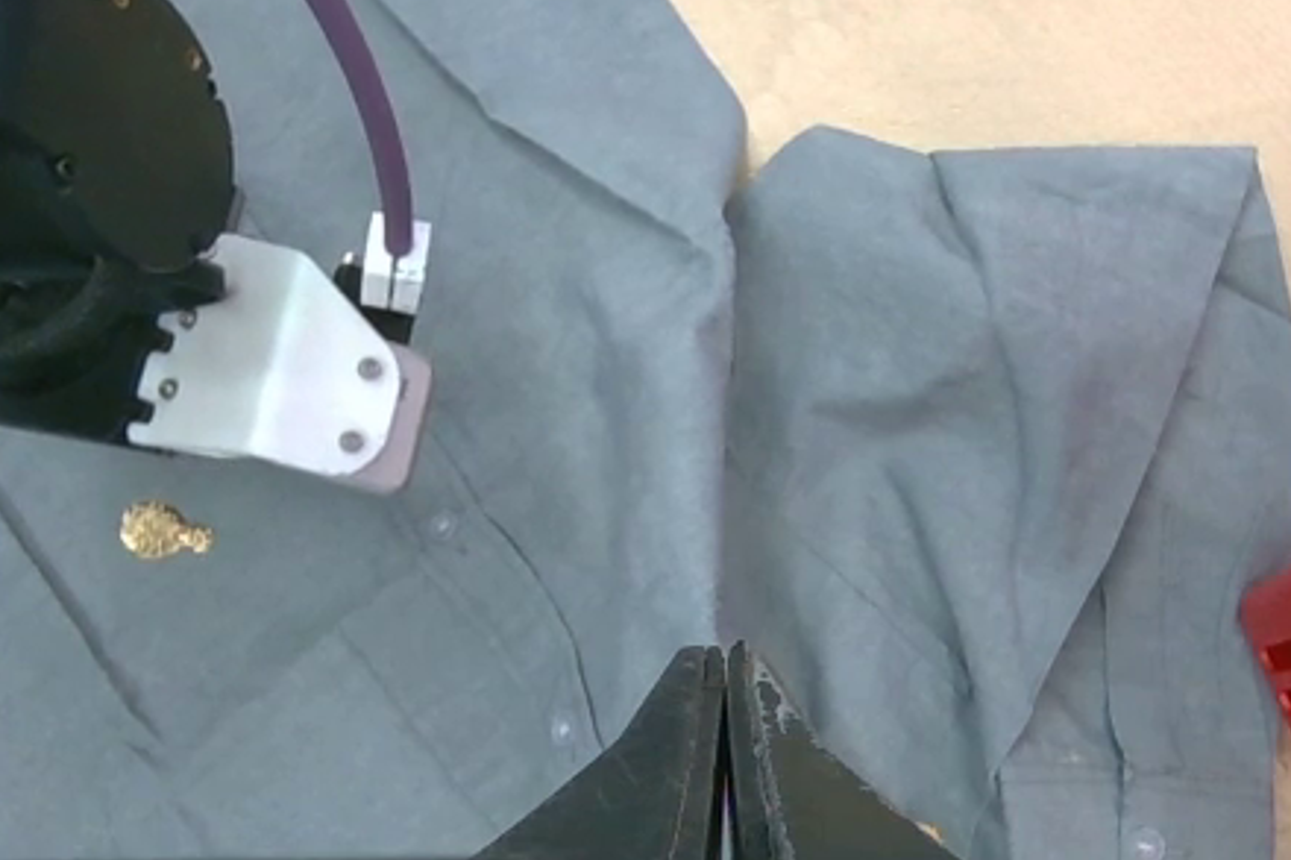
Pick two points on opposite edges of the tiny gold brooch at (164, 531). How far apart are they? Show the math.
Real size ≈ 3.3 cm
Edge pixels: (121, 531), (209, 531)
Apparent size = 209 - 121 = 88 px
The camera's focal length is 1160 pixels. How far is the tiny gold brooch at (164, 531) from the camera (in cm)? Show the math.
Depth = focal length × real size / apparent size = 1160 × 3.3 / 88 = 43.5 cm
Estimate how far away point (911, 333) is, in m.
0.38
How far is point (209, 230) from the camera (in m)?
0.23
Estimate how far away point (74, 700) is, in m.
0.41
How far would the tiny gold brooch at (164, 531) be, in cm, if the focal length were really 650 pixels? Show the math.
Depth = focal length × real size / apparent size = 650 × 3.3 / 88 = 24.4 cm
